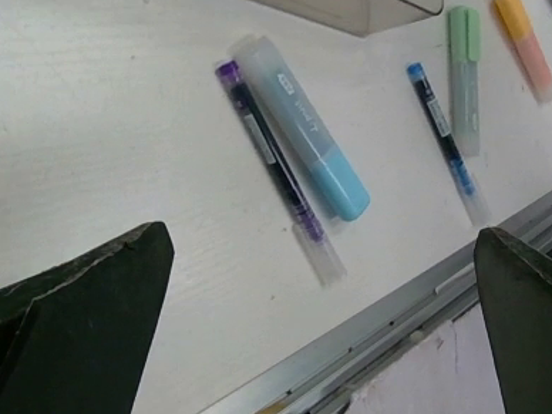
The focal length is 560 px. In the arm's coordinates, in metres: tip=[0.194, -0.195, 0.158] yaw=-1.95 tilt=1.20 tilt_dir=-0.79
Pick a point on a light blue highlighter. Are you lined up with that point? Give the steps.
Light blue highlighter: at (263, 69)
Spot straight below the gripper: (106, 244)
Offset right in the picture ≈ 0.070 m
Offset up in the picture ≈ 0.094 m
Picture right, in the arm's axes = (cos(yaw), sin(yaw)) = (cos(-1.95), sin(-1.95)) = (-0.370, -0.929)
Picture up, in the arm's axes = (-sin(yaw), cos(yaw)) = (0.929, -0.370)
Move = offset right · picture right + offset up · picture up = 0.070 · (-0.370, -0.929) + 0.094 · (0.929, -0.370) = (0.061, -0.100) m
Goal = tip + move = (0.194, -0.195) + (0.061, -0.100) = (0.255, -0.295) m
Distance to move = √(0.061² + (-0.100)²) = 0.117 m
Lined up (within 0.02 m)? 0.117 ≥ 0.02, so no
